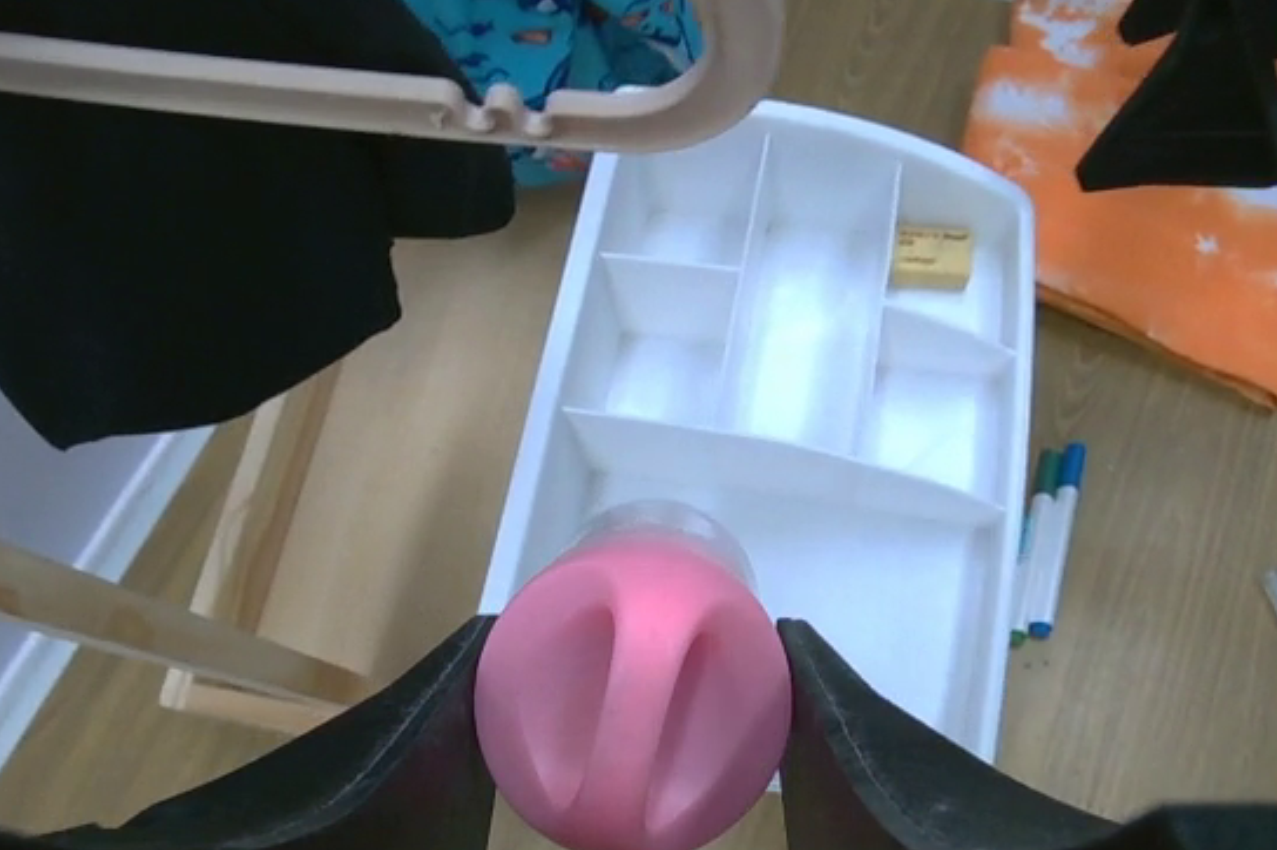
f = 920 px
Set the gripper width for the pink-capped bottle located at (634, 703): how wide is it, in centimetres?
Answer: 4.1 centimetres
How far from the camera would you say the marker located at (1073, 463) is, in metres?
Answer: 0.554 metres
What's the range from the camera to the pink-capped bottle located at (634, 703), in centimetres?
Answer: 11.1 centimetres
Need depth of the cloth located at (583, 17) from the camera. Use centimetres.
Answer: 49.5 centimetres
